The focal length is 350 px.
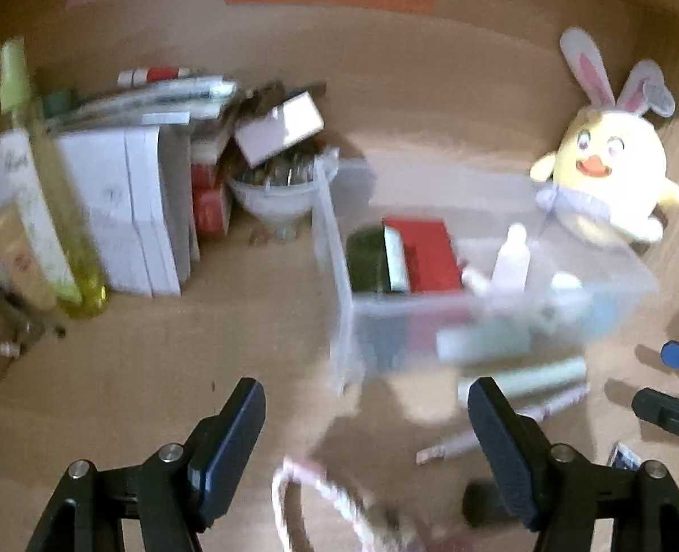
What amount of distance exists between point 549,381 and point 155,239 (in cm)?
29.0

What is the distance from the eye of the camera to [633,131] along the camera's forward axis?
0.261 m

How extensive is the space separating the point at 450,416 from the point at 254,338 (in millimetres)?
138

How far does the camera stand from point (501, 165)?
410mm

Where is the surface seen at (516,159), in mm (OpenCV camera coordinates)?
(235, -161, 406)

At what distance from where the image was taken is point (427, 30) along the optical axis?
0.952 feet

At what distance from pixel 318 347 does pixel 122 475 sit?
0.168 m

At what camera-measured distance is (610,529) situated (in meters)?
0.120

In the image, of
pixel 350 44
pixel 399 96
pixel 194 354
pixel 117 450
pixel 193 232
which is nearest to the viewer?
pixel 117 450

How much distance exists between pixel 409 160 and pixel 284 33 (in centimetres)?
20.7

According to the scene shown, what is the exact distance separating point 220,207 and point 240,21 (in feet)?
0.622

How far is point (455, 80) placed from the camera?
331 mm

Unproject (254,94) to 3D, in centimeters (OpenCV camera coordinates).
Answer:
(-8.5, -17.6, 29.9)

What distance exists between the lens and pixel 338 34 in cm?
28.6

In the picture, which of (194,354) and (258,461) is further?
(194,354)

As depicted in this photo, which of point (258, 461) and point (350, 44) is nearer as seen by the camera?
point (258, 461)

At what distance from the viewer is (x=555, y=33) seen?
0.933 ft

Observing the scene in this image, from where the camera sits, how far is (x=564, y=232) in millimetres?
305

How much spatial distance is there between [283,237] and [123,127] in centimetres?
17.3

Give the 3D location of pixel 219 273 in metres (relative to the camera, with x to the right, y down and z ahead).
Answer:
(-0.100, -0.003, 0.277)

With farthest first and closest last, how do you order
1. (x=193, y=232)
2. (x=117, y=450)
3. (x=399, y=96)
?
(x=399, y=96)
(x=193, y=232)
(x=117, y=450)

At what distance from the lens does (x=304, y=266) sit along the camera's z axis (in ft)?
0.951

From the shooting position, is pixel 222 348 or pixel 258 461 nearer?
pixel 258 461
